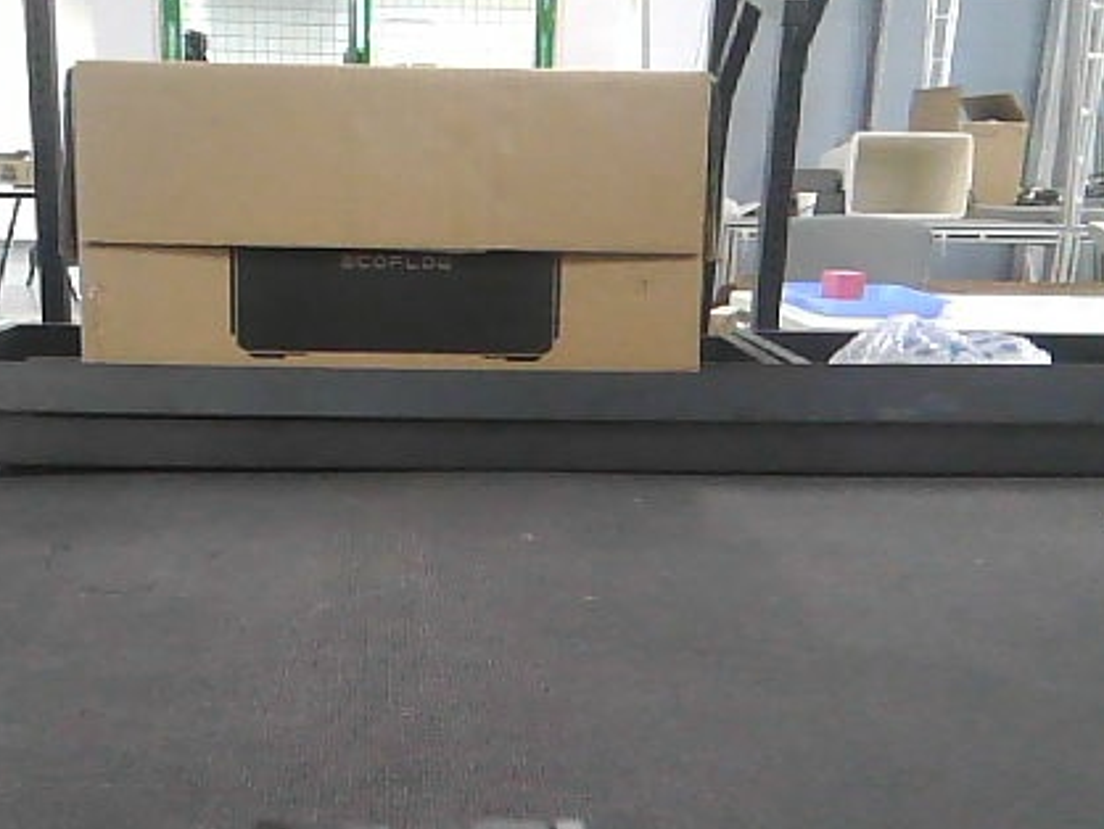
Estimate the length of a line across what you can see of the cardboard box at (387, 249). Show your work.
Physical size ≈ 20.8 cm
Opposite edges: (385, 366), (391, 71)
Size in the image = √((391 - 385)² + (366 - 71)²) = 295 px
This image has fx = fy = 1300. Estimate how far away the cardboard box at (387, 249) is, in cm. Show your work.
Depth = focal length × physical size / size in the image = 1300 × 20.8 / 295 = 91.7 cm
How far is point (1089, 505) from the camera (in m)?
0.868
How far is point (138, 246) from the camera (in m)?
0.932
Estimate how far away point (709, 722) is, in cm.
55.0
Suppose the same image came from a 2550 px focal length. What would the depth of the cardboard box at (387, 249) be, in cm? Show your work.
Depth = focal length × physical size / size in the image = 2550 × 20.8 / 295 = 179.8 cm
